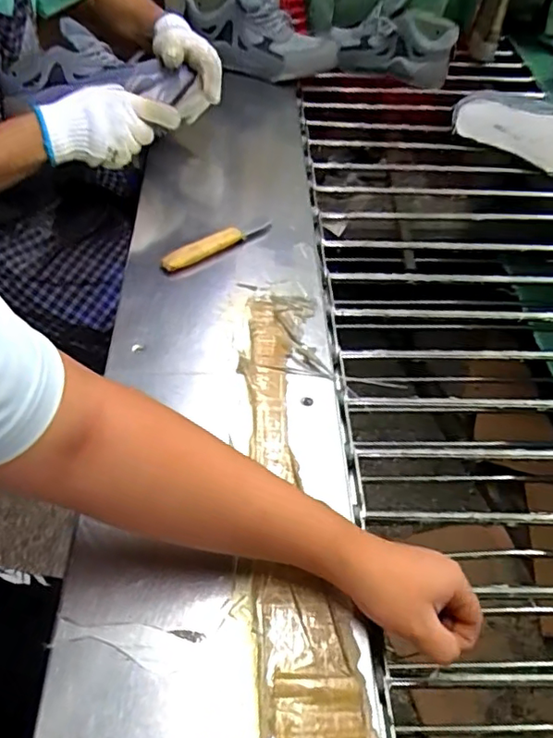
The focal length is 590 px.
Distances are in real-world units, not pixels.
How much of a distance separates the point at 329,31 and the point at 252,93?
0.221m

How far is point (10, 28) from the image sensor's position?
81.0cm

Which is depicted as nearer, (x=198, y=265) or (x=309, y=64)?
(x=198, y=265)

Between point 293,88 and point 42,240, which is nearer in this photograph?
point 42,240

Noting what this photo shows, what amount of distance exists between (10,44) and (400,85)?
69.0 cm

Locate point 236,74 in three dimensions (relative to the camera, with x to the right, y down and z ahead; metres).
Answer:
(-0.073, -0.531, 1.088)

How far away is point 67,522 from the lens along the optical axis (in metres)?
1.272

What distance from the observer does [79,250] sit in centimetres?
93.1

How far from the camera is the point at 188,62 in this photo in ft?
2.708

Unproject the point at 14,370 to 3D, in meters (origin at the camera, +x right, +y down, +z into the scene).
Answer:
(-0.151, 0.001, 0.338)

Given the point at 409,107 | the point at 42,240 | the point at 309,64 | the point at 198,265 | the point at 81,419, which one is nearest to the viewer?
the point at 81,419

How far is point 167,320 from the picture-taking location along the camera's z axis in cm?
67.1

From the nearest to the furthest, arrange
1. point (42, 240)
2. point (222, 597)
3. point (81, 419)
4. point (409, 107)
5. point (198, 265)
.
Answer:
point (81, 419) → point (222, 597) → point (198, 265) → point (42, 240) → point (409, 107)

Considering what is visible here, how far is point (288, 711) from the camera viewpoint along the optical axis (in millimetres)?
405

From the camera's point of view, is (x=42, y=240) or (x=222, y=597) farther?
(x=42, y=240)

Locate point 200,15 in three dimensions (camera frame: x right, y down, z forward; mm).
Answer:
(-133, -613, 1049)

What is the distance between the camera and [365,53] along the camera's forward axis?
1.169 meters

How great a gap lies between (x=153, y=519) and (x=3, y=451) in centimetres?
12.1

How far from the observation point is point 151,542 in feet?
1.627

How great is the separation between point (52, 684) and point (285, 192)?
727mm

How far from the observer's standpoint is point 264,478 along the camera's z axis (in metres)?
0.442

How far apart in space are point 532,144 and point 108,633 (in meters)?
0.926

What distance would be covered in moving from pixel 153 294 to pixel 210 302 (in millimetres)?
68
